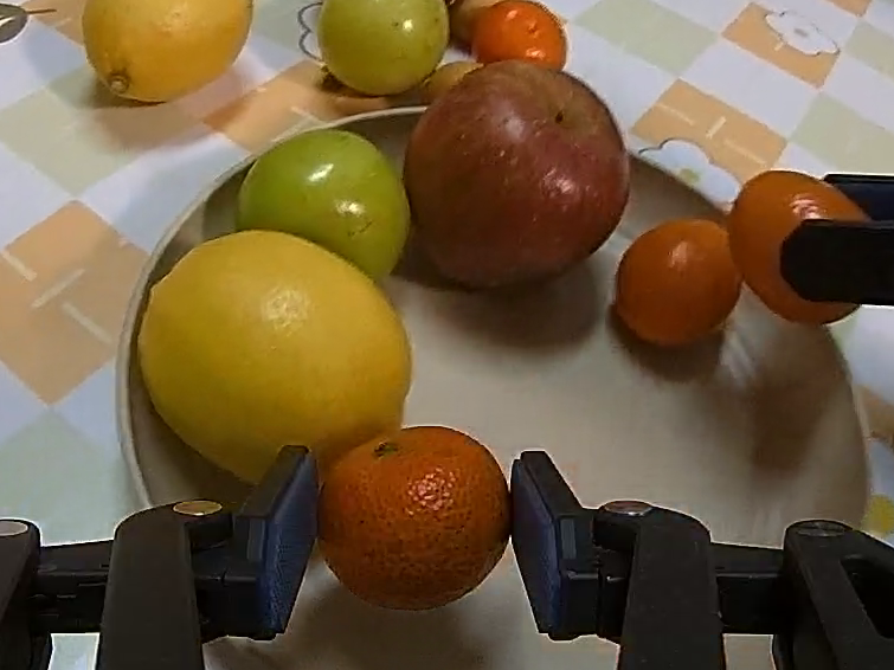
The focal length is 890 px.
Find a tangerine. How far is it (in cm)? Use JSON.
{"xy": [416, 509], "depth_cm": 14.0}
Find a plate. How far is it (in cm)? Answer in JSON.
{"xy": [738, 430], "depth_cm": 23.7}
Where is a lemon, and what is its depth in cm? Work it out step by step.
Position in the image: (264, 339)
Opposite edges: (148, 391), (394, 309)
Apparent size = √((394 − 148)² + (391 − 309)²) = 259 px
True size ≈ 5.5 cm
Depth = focal length × true size / apparent size = 890 × 5.5 / 259 = 18.9 cm
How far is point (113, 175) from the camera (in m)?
0.271
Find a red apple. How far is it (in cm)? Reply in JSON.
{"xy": [515, 162], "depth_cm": 22.1}
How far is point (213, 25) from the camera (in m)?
0.274
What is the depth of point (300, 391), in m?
0.173
